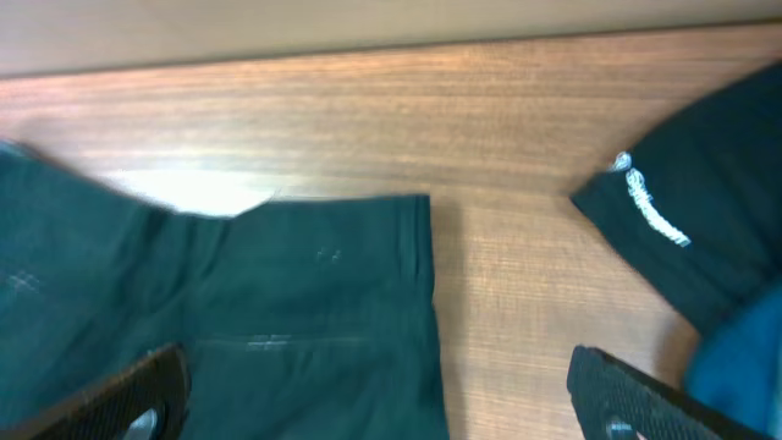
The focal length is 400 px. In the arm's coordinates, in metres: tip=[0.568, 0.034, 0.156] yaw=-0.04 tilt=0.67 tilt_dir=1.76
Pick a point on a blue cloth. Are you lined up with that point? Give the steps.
Blue cloth: pixel (745, 356)
Spot straight below the gripper: (432, 329)
Gap right in the image: about 0.159 m
Gap up in the image: about -0.009 m
Image right, in the arm's axes = (cos(yaw), sin(yaw)) = (cos(-0.04), sin(-0.04)) = (0.999, -0.040)
Image up, in the arm's axes = (-sin(yaw), cos(yaw)) = (0.040, 0.999)
Move = gap right * image right + gap up * image up = 0.159 * (0.999, -0.040) + (-0.009) * (0.040, 0.999) = (0.158, -0.015) m
Goal = tip + move = (0.568, 0.034) + (0.158, -0.015) = (0.726, 0.019) m
Distance to move = sqrt(0.158^2 + (-0.015)^2) = 0.159 m
Lined up (within 0.02 m)? 0.159 >= 0.02, so no
